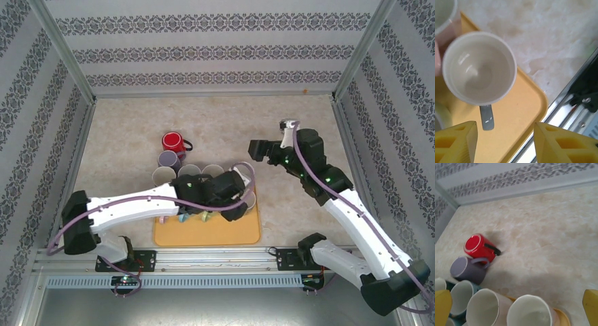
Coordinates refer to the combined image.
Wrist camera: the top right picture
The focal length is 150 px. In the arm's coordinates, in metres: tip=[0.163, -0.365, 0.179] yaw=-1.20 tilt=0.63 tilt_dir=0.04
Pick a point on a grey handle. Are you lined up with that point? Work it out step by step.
Grey handle: at (487, 118)
Where the gripper would land if lowered vertically: (489, 114)
Offset right in the image ≈ -0.003 m
Offset up in the image ≈ -0.004 m
Image right, in the arm's axes = (cos(yaw), sin(yaw)) = (cos(-1.20), sin(-1.20)) = (0.362, -0.932)
Image up, in the arm's axes = (-sin(yaw), cos(yaw)) = (0.932, 0.362)
Move = offset right · image right + offset up · image up = -0.003 · (0.362, -0.932) + (-0.004) · (0.932, 0.362) = (-0.005, 0.001) m
Goal = tip + move = (0.163, -0.365) + (-0.005, 0.001) = (0.158, -0.364) m
Distance to move = √((-0.005)² + 0.001²) = 0.005 m
Lined up (within 0.02 m)? 0.005 < 0.02, so yes
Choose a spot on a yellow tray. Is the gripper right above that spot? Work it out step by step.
Yellow tray: at (525, 107)
Where the gripper would land if lowered vertically: (489, 114)
Offset right in the image ≈ 0.076 m
Offset up in the image ≈ -0.001 m
Image right, in the arm's axes = (cos(yaw), sin(yaw)) = (cos(-1.20), sin(-1.20)) = (0.362, -0.932)
Image up, in the arm's axes = (-sin(yaw), cos(yaw)) = (0.932, 0.362)
Move = offset right · image right + offset up · image up = 0.076 · (0.362, -0.932) + (-0.001) · (0.932, 0.362) = (0.027, -0.071) m
Goal = tip + move = (0.163, -0.365) + (0.027, -0.071) = (0.190, -0.436) m
Distance to move = √(0.027² + (-0.071)²) = 0.076 m
Lined up (within 0.02 m)? 0.076 ≥ 0.02, so no
